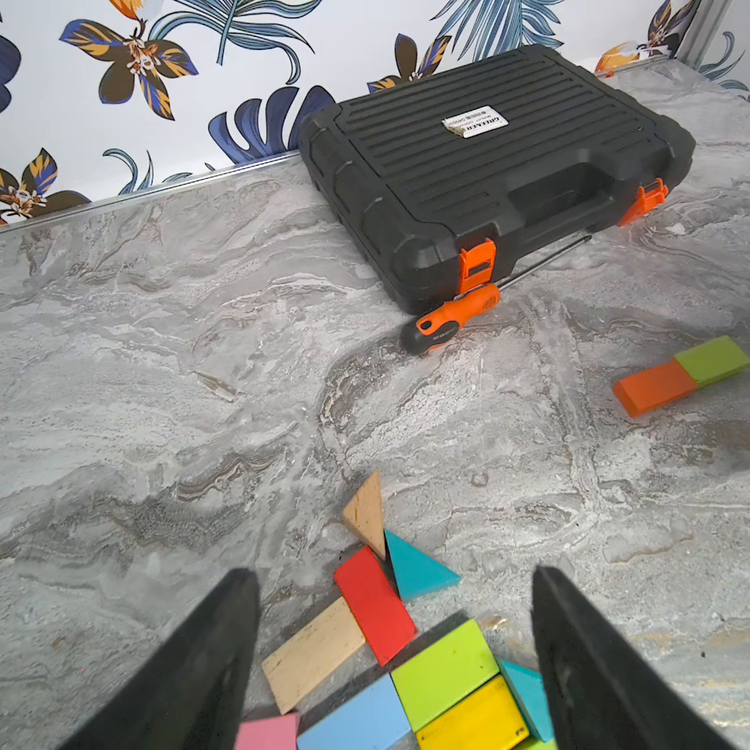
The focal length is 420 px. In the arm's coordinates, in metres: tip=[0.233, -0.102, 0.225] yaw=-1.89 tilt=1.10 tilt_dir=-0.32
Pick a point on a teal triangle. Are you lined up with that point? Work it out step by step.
Teal triangle: at (423, 576)
Going straight down, the gripper lands at: (398, 648)
Gap right in the image ≈ 0.017 m
Gap up in the image ≈ 0.038 m
Image right, in the arm's axes = (cos(yaw), sin(yaw)) = (cos(-1.89), sin(-1.89)) = (-0.314, -0.949)
Image up, in the arm's axes = (-sin(yaw), cos(yaw)) = (0.949, -0.314)
Move = gap right · image right + gap up · image up = 0.017 · (-0.314, -0.949) + 0.038 · (0.949, -0.314) = (0.031, -0.028) m
Target = tip + move = (0.233, -0.102) + (0.031, -0.028) = (0.264, -0.130) m
Length of the move = √(0.031² + (-0.028)²) = 0.042 m
Lined up (within 0.02 m)? 0.042 ≥ 0.02, so no
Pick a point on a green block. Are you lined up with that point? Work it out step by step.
Green block: at (452, 667)
Going straight down, the gripper lands at: (398, 648)
Gap right in the image ≈ 0.033 m
Gap up in the image ≈ -0.009 m
Image right, in the arm's axes = (cos(yaw), sin(yaw)) = (cos(-1.89), sin(-1.89)) = (-0.314, -0.949)
Image up, in the arm's axes = (-sin(yaw), cos(yaw)) = (0.949, -0.314)
Move = gap right · image right + gap up · image up = 0.033 · (-0.314, -0.949) + (-0.009) · (0.949, -0.314) = (-0.019, -0.028) m
Target = tip + move = (0.233, -0.102) + (-0.019, -0.028) = (0.214, -0.130) m
Length of the move = √((-0.019)² + (-0.028)²) = 0.034 m
Lined up (within 0.02 m)? 0.034 ≥ 0.02, so no
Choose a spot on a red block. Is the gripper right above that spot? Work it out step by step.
Red block: at (381, 615)
Going straight down, the gripper lands at: (398, 648)
Gap right in the image ≈ -0.011 m
Gap up in the image ≈ 0.016 m
Image right, in the arm's axes = (cos(yaw), sin(yaw)) = (cos(-1.89), sin(-1.89)) = (-0.314, -0.949)
Image up, in the arm's axes = (-sin(yaw), cos(yaw)) = (0.949, -0.314)
Move = gap right · image right + gap up · image up = -0.011 · (-0.314, -0.949) + 0.016 · (0.949, -0.314) = (0.019, 0.005) m
Target = tip + move = (0.233, -0.102) + (0.019, 0.005) = (0.252, -0.097) m
Length of the move = √(0.019² + 0.005²) = 0.01965 m
Lined up (within 0.02 m)? 0.01965 < 0.02, so yes
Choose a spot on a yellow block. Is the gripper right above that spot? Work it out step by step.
Yellow block: at (485, 722)
Going straight down, the gripper lands at: (398, 648)
Gap right in the image ≈ 0.051 m
Gap up in the image ≈ -0.034 m
Image right, in the arm's axes = (cos(yaw), sin(yaw)) = (cos(-1.89), sin(-1.89)) = (-0.314, -0.949)
Image up, in the arm's axes = (-sin(yaw), cos(yaw)) = (0.949, -0.314)
Move = gap right · image right + gap up · image up = 0.051 · (-0.314, -0.949) + (-0.034) · (0.949, -0.314) = (-0.048, -0.038) m
Target = tip + move = (0.233, -0.102) + (-0.048, -0.038) = (0.185, -0.140) m
Length of the move = √((-0.048)² + (-0.038)²) = 0.061 m
Lined up (within 0.02 m)? 0.061 ≥ 0.02, so no
